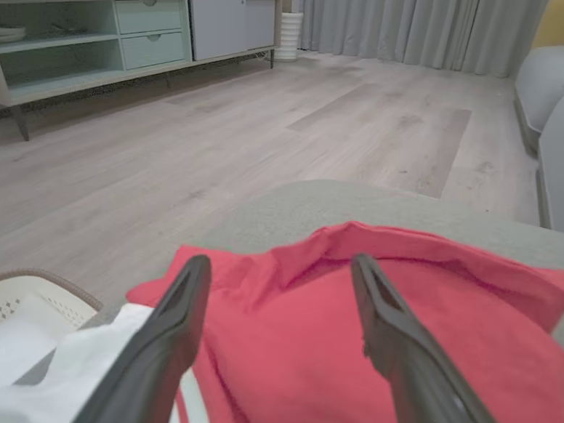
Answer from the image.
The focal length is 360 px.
By how much does the camera's distance to the point at x=408, y=48 exceed its distance to the point at x=333, y=309 in meters?
Answer: 3.16 m behind.
Looking at this photo, is the point at x=479, y=111 or the point at x=357, y=38 farther from where the picture was taken?
Answer: The point at x=357, y=38.
Guess how far the point at x=361, y=397 is from the lens. Use meters.
Answer: Estimated at 0.12 m.
